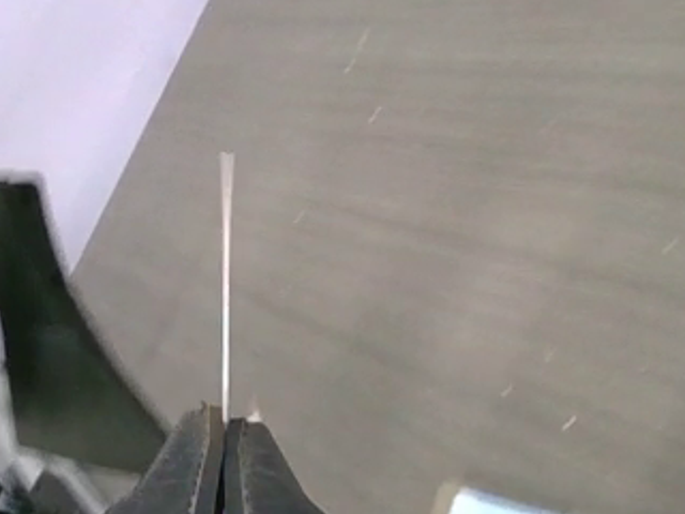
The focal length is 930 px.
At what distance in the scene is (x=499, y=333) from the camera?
411 millimetres

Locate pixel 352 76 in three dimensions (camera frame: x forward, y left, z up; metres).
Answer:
(0.581, -0.004, 0.109)

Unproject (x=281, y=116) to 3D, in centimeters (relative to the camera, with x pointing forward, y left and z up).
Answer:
(62.2, 4.3, 9.2)

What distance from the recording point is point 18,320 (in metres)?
0.315

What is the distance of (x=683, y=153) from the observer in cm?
38.6

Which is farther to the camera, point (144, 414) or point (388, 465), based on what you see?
point (388, 465)

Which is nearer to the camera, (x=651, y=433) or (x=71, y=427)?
(x=71, y=427)

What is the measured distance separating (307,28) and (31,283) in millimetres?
382

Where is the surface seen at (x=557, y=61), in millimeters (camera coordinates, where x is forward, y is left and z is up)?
(459, -99, 91)

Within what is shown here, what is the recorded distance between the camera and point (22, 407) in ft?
1.045

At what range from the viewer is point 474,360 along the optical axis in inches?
16.31

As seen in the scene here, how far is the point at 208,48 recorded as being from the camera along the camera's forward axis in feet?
2.455

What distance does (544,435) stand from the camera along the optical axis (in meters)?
0.372

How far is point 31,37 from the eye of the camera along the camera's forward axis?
76.3 cm

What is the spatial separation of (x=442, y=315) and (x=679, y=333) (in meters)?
0.117

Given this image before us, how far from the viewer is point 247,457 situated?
0.119m

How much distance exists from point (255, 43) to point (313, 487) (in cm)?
36.3

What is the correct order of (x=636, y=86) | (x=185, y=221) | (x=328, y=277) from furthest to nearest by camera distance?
(x=185, y=221) > (x=328, y=277) > (x=636, y=86)

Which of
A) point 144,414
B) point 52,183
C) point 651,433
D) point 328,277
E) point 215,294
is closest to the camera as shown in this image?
point 144,414

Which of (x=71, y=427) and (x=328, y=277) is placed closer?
(x=71, y=427)

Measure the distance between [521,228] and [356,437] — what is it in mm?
124

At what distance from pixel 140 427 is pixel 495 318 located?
18.0cm
